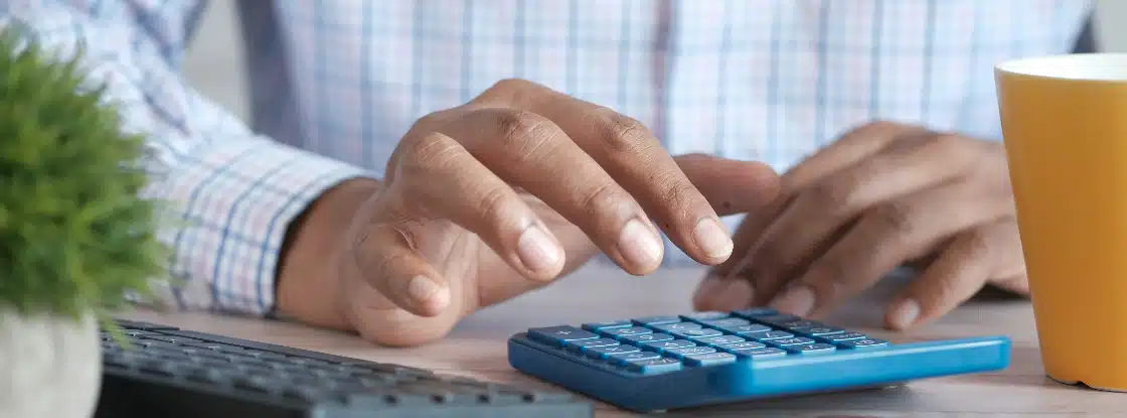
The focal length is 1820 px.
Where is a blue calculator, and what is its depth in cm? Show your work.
Pixel: (735, 359)
Edge pixels: (512, 359), (1008, 359)
Span in pixels = 1008 - 512 = 496 px
Actual span ≈ 13.3 cm
Distance = focal length * actual span / span in pixels = 1820 * 13.3 / 496 = 48.8 cm
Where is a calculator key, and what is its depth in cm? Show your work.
Pixel: (560, 334)
Edge pixels: (528, 333), (598, 335)
Span in pixels = sqrt((598 - 528)^2 + (335 - 333)^2) = 70 px
Actual span ≈ 2.0 cm
Distance = focal length * actual span / span in pixels = 1820 * 2.0 / 70 = 52.0 cm
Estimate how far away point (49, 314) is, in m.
0.38
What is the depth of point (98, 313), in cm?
38.8
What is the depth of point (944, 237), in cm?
66.0
